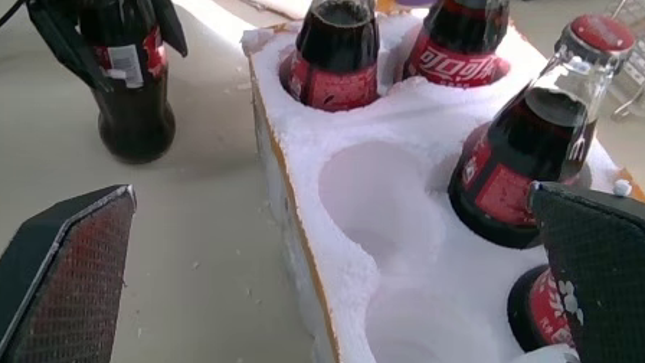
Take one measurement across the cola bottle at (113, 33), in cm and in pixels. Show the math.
Actual size: about 4.5 cm
Endpoints: (85, 39), (157, 26)
Size in pixels = sqrt((157 - 85)^2 + (39 - 26)^2) = 73 px
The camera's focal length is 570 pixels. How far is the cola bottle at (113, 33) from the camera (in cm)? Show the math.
Distance from the camera = focal length * actual size / size in pixels = 570 * 4.5 / 73 = 35.1 cm
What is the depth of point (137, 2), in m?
0.334
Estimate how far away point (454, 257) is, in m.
0.300
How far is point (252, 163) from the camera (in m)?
0.432
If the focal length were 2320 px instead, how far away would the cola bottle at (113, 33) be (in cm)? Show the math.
Distance from the camera = focal length * actual size / size in pixels = 2320 * 4.5 / 73 = 143.0 cm
